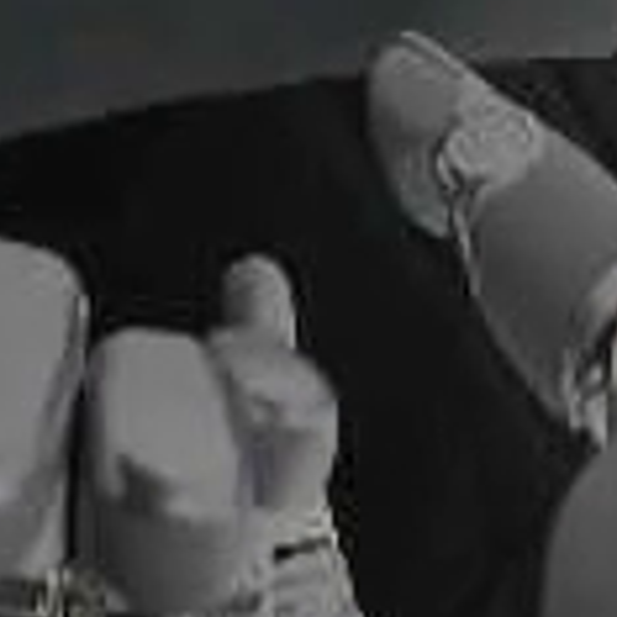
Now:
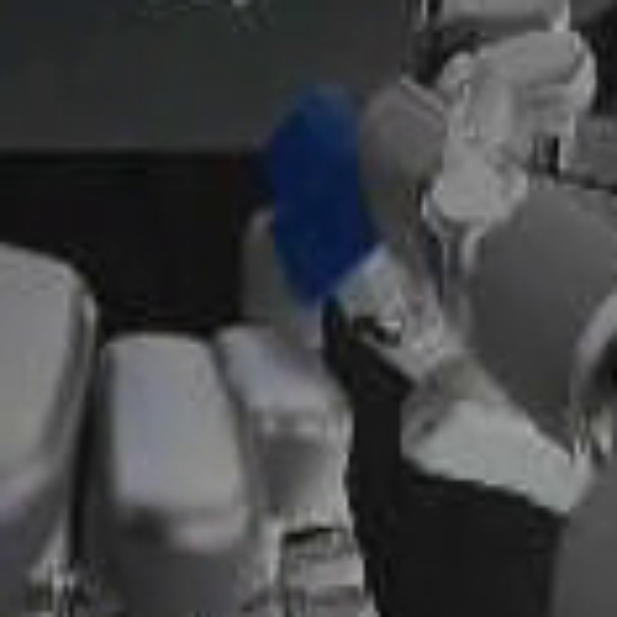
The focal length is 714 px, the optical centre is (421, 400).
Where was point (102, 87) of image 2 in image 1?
[454, 13]
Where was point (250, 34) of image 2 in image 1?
out of view
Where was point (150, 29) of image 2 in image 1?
out of view
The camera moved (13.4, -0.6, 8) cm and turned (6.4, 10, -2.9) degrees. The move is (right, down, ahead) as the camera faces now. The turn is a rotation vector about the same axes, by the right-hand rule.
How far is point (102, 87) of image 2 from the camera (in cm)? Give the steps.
Match in image 1: (454, 13)
Lens distortion: too large to triangulate
Depth by eye ≈ 36.7 cm
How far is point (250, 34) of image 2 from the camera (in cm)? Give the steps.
Match in image 1: out of view, so can't triangulate
Depth by eye ≈ 40.5 cm
